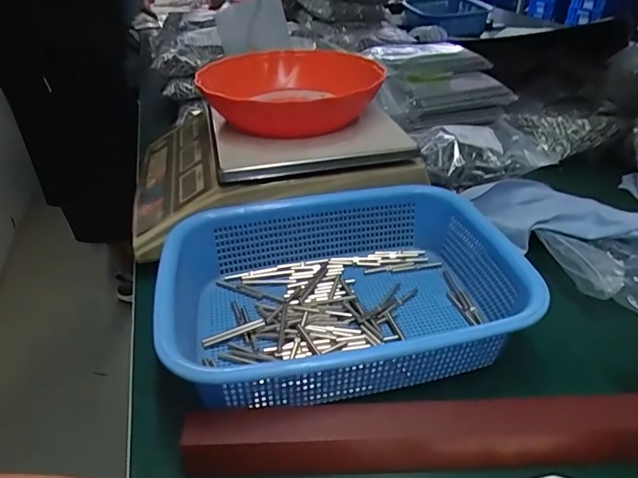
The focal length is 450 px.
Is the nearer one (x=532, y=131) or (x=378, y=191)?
(x=378, y=191)

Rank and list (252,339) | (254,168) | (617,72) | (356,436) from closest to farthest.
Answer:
1. (356,436)
2. (252,339)
3. (254,168)
4. (617,72)

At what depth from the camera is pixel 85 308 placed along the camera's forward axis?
4.899 ft

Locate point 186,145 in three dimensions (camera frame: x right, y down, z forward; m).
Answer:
(-0.162, -0.116, 0.552)

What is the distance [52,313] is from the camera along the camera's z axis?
59.21 inches

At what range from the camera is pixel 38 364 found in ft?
5.075

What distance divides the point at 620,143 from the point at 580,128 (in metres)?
0.063

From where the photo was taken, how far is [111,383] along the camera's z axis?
5.219 ft

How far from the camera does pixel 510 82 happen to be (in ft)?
2.738

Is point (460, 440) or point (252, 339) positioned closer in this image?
point (460, 440)

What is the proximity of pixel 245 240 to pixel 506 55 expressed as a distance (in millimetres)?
658

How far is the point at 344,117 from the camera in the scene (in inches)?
19.24

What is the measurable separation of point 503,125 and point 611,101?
0.154m

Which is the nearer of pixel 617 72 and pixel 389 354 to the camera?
pixel 389 354

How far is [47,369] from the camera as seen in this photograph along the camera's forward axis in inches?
61.16

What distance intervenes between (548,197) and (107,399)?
1.598m

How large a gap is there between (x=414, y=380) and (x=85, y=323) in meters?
1.473

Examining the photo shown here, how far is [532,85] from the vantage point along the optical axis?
0.820m

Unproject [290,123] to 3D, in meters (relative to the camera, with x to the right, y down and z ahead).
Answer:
(-0.028, -0.116, 0.452)

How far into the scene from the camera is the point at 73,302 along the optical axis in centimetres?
147.9

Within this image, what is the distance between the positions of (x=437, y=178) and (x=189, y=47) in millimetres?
489

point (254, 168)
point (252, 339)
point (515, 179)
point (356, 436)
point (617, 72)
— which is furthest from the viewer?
point (617, 72)

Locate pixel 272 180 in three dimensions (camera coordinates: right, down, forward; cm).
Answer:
(-4.5, -5.6, 43.5)
